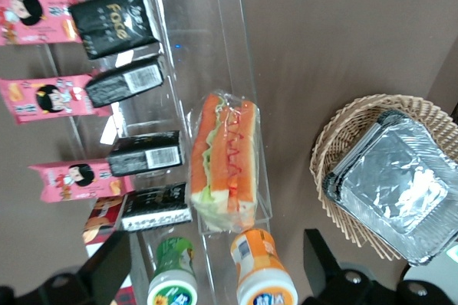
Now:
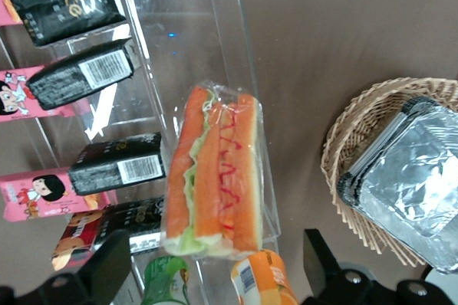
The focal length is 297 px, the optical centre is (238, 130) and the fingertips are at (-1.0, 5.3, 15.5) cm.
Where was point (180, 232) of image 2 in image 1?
[200, 189]
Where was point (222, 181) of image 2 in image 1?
[230, 159]
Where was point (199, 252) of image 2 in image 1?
[213, 203]
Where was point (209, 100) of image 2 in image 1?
[220, 104]
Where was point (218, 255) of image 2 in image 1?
[224, 216]
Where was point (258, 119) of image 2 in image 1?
[256, 119]
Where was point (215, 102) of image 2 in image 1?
[225, 106]
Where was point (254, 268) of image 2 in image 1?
[249, 241]
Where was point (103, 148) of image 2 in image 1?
[134, 140]
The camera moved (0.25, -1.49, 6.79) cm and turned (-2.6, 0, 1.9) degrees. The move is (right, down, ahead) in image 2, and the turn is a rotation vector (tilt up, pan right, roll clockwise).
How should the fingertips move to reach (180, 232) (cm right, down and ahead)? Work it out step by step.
Match in image 1: (200, 189)
Lens distortion: small
Without the rotation = (200, 189) rotated by (2.6, 0, -1.9) degrees = (202, 176)
Parallax in y = 176 − 232 = -56 px
Pixels from centre = 176 − 130 = 46 px
Depth = (focal length × move down − pixels from centre × move ahead) ÷ parallax = (297 × (-1.49) − 46 × 6.79) ÷ (-56) = (-442.53 − 312.34) ÷ (-56) = -754.87 ÷ (-56) = 13.5 cm
Right of the camera = (x − centre x) × depth ÷ focal length = (180 − 238) × 13.5 ÷ 297 = -2.6 cm
Down from the camera = (y − centre y) × depth ÷ focal length = (232 − 130) × 13.5 ÷ 297 = 4.6 cm
From the fingertips = (right, down, depth) − fingertips = (-2.6, 4.6, 13.5) − (-1.0, 5.3, 15.5) = (-1.6, -0.7, -2.0) cm
Would closing now pinch that exact spot? yes
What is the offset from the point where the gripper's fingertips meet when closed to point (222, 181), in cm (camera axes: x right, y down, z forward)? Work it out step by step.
Match in image 1: (230, 159)
Lens distortion: small
Without the rotation = (230, 159) rotated by (2.6, 0, -1.9) degrees = (231, 146)
Parallax in y = 146 − 181 = -35 px
Pixels from centre = 146 − 130 = 16 px
Depth = (focal length × move down − pixels from centre × move ahead) ÷ parallax = (297 × (-1.49) − 16 × 6.79) ÷ (-35) = (-442.53 − 108.64) ÷ (-35) = -551.17 ÷ (-35) = 15.7 cm
Right of the camera = (x − centre x) × depth ÷ focal length = (222 − 238) × 15.7 ÷ 297 = -0.8 cm
Down from the camera = (y − centre y) × depth ÷ focal length = (181 − 130) × 15.7 ÷ 297 = 2.7 cm
From the fingertips = (right, down, depth) − fingertips = (-0.8, 2.7, 15.7) − (-1.0, 5.3, 15.5) = (0.2, -2.6, 0.2) cm
Would closing now pinch that exact spot? no
